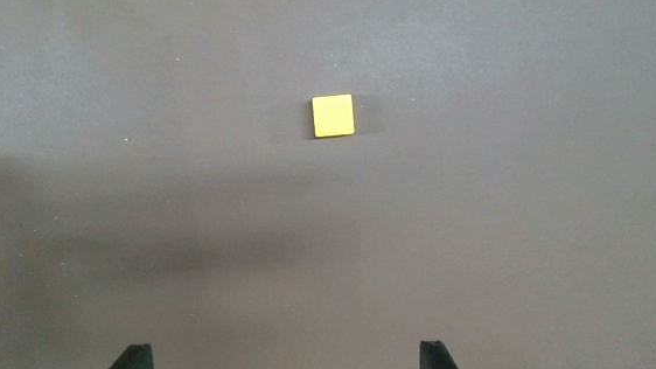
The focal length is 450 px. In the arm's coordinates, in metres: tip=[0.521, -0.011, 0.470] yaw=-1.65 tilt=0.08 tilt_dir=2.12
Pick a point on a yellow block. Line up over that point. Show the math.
Yellow block: pixel (333, 110)
Spot straight below the gripper: (329, 171)
Error right in the picture ≈ 0.007 m
Error up in the picture ≈ 0.085 m
Picture right, in the arm's axes = (cos(yaw), sin(yaw)) = (cos(-1.65), sin(-1.65)) = (-0.079, -0.997)
Picture up, in the arm's axes = (-sin(yaw), cos(yaw)) = (0.997, -0.079)
Move = error right × picture right + error up × picture up = 0.007 × (-0.079, -0.997) + 0.085 × (0.997, -0.079) = (0.084, -0.014) m
Target = tip + move = (0.521, -0.011) + (0.084, -0.014) = (0.605, -0.025) m
Length of the move = √(0.084² + (-0.014)²) = 0.085 m
Already lined up (within 0.02 m)? 0.085 ≥ 0.02, so no
